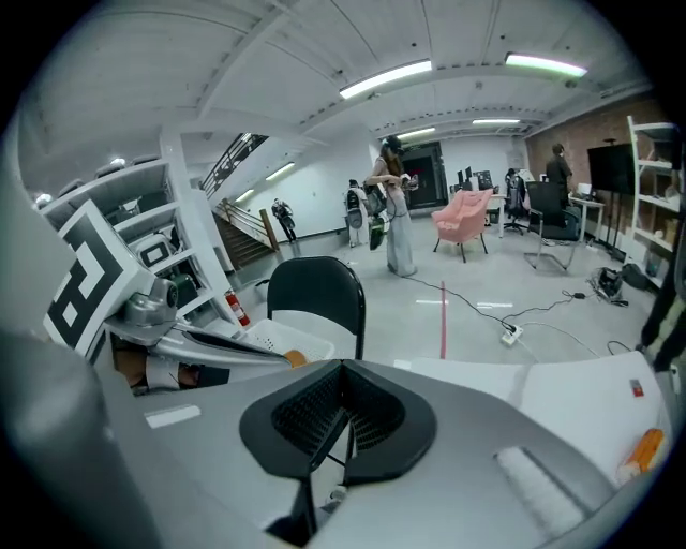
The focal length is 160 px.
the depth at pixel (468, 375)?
About 0.35 meters.
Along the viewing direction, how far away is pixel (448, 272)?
Roughly 1.65 meters from the viewpoint.
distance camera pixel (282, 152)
Maybe 3.59 meters.
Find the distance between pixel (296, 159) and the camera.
It's 4.05 meters away.
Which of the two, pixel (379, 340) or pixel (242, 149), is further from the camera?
Pixel (242, 149) is more distant.
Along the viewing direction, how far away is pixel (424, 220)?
Maybe 4.58 meters.
